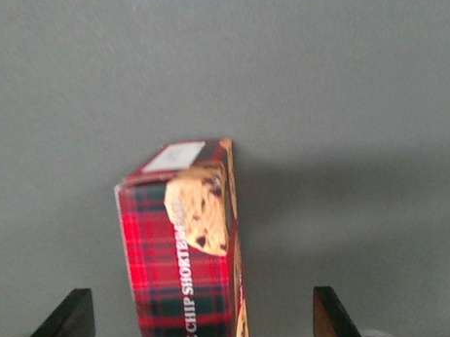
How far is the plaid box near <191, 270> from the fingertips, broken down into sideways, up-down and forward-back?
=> Move 0.1 in to the left, 0.6 in up and 0.6 in back.
